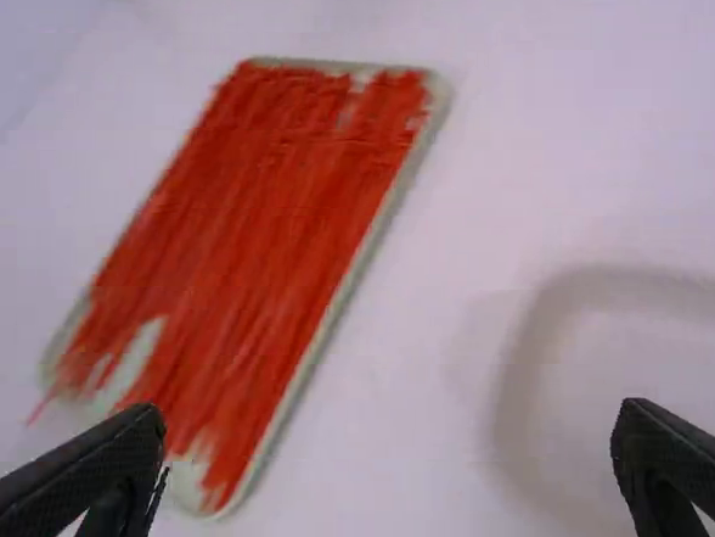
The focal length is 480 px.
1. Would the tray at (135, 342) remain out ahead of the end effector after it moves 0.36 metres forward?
no
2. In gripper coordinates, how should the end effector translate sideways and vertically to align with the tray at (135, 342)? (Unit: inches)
Shift 8.4 inches to the left and 6.6 inches down.
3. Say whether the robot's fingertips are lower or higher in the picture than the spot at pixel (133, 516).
In the picture, the robot's fingertips appear higher than the spot at pixel (133, 516).
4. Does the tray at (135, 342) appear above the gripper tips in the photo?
Yes.
